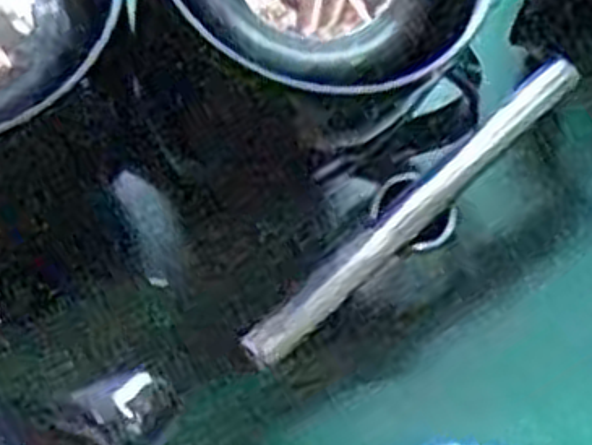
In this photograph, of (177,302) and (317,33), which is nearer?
(317,33)

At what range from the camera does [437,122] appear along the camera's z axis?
58.4cm

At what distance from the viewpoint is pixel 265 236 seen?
0.604 metres

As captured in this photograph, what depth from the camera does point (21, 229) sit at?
1.895 feet

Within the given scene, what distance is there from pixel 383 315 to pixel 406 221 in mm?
57

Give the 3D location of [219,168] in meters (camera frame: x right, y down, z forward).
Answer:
(-0.037, -0.026, 0.582)

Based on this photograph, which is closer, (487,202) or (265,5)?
(265,5)

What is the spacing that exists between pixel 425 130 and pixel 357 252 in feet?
0.291

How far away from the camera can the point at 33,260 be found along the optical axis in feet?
1.926

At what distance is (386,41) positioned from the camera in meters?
0.473

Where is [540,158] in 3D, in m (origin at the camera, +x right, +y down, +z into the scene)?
(0.117, -0.031, 0.583)

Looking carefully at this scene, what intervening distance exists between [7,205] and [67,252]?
0.038m

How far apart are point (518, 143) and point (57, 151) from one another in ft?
0.706

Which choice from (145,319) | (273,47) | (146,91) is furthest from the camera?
(145,319)

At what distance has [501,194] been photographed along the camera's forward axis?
578mm

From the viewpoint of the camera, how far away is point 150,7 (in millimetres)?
511

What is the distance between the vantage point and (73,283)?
1.953ft

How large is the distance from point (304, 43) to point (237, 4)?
0.033 meters

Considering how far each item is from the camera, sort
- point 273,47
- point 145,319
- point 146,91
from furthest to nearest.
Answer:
point 145,319 → point 146,91 → point 273,47

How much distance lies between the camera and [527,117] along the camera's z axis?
0.554m

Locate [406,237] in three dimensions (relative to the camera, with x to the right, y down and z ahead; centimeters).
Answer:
(4.9, 0.7, 53.9)

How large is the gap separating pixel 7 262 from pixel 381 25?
0.231m

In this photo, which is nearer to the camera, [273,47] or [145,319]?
[273,47]
